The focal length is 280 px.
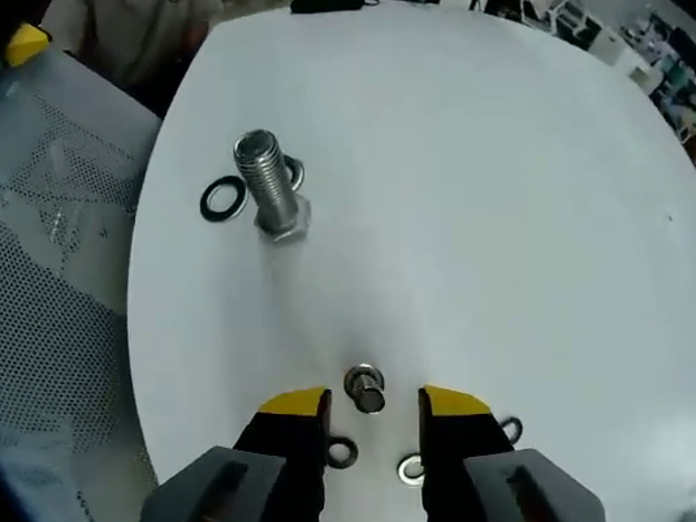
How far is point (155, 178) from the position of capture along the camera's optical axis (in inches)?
7.45

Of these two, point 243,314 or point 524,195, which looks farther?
point 524,195

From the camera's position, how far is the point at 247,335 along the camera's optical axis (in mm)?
144

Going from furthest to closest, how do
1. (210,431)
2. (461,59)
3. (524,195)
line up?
(461,59) > (524,195) > (210,431)

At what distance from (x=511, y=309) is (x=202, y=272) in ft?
0.637

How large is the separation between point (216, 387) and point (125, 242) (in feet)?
0.515

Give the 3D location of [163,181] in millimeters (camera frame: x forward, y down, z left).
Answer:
(187, -68, 156)

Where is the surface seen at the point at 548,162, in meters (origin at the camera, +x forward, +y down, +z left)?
(0.189, -0.092, -0.179)

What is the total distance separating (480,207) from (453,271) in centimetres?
5.3

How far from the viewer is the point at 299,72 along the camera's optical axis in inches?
9.09

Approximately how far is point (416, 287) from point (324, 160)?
0.107 meters

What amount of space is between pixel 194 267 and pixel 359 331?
0.112 meters

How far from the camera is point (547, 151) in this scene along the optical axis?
194mm

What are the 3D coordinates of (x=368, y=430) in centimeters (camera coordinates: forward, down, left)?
(12.5, 8.9, -1.0)

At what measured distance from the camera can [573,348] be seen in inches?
5.28

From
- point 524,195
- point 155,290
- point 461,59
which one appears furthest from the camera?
point 461,59

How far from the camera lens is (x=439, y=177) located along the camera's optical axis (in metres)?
0.179

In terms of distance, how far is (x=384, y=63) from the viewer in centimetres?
23.6

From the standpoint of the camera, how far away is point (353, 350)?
0.141 meters

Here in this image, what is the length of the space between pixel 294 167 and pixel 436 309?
13.1 cm

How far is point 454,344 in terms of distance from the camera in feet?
0.459

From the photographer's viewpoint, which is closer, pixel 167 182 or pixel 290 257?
pixel 290 257

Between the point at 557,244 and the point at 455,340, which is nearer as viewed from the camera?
the point at 455,340
